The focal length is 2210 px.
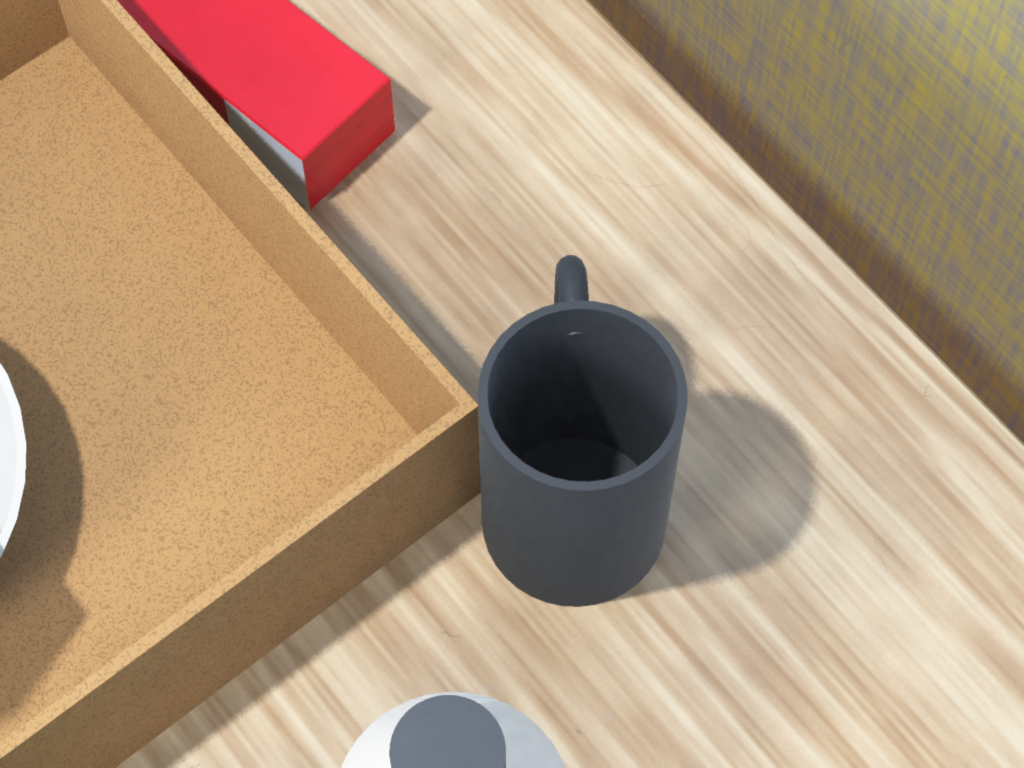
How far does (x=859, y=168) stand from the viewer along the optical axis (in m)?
1.14

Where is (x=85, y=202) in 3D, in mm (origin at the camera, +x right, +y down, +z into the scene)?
(-164, -70, 848)

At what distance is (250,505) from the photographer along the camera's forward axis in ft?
2.60

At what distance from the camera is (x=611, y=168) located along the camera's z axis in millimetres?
858

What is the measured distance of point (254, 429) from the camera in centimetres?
80.7

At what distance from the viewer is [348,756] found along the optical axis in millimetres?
622

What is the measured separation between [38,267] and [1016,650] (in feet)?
1.27

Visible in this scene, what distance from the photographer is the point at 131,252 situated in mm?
838

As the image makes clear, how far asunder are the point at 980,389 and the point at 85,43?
53.6cm

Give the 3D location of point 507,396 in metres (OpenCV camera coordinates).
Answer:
(-0.002, 0.004, 0.744)

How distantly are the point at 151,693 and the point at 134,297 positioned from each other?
0.17m

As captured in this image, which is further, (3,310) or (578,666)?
(3,310)

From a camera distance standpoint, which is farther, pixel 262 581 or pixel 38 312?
pixel 38 312

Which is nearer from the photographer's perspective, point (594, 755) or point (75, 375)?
point (594, 755)

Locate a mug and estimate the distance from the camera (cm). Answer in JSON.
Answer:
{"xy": [582, 425], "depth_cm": 79.3}

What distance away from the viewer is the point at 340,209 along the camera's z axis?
33.46 inches

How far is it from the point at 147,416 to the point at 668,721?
220 mm

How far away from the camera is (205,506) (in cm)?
79.4
